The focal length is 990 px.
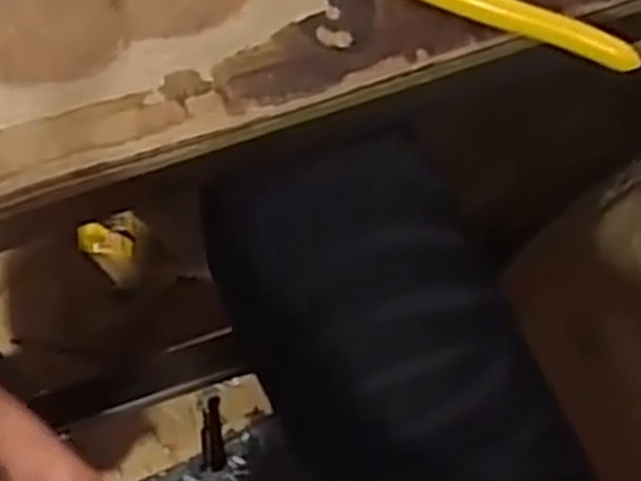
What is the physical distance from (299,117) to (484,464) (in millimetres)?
162

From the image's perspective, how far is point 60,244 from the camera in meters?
1.07

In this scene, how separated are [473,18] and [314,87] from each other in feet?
0.21

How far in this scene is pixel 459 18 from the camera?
37.1 cm

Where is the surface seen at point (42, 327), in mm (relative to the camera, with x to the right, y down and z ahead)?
(-303, 96, 1063)

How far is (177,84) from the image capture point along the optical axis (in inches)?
14.37

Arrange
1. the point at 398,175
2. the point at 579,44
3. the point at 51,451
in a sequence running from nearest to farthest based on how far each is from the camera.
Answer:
the point at 51,451
the point at 579,44
the point at 398,175

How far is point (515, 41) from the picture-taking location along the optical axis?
0.37 m

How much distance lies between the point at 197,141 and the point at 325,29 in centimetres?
6.5

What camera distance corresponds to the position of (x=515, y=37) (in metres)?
0.37

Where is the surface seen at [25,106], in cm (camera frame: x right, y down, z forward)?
(-11.1, -5.0, 36.1)

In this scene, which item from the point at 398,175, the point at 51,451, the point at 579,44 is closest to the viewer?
the point at 51,451

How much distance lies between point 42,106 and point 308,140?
0.407 ft

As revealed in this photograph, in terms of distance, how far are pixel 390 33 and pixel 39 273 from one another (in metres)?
0.78

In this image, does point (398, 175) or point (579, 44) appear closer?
point (579, 44)

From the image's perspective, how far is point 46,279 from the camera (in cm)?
106.3

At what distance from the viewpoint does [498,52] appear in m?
0.38

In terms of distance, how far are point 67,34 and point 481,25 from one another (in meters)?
0.16

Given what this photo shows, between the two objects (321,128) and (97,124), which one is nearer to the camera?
(97,124)

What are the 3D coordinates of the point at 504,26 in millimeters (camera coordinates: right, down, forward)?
(68, -79, 366)

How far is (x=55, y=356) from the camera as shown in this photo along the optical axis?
1063 millimetres

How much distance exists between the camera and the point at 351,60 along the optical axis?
367 millimetres
